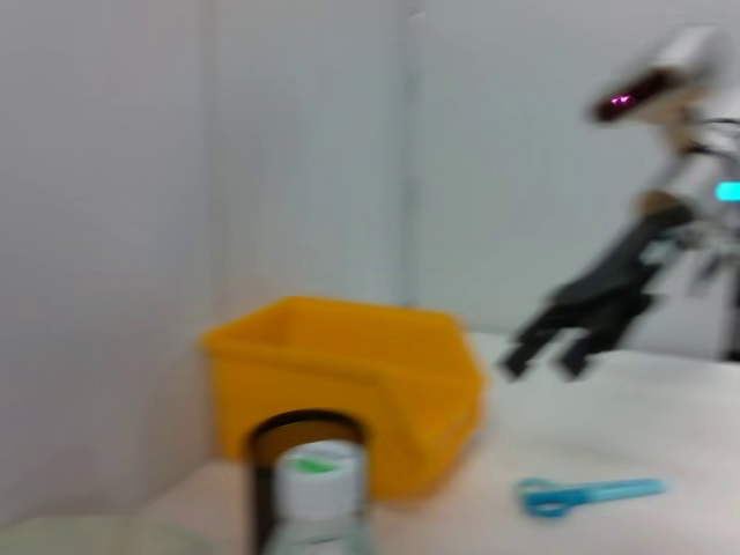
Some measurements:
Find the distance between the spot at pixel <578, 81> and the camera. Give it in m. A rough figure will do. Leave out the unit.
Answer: 0.84
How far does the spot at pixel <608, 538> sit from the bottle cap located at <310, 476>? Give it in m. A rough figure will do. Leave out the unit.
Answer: 0.33
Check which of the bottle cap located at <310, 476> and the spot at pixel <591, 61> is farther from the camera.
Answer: spot at pixel <591, 61>
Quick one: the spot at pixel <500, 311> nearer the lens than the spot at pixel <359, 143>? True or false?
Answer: False.
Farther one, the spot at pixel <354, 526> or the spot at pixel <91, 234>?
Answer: spot at pixel <91, 234>
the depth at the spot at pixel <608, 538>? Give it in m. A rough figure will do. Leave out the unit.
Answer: 0.51
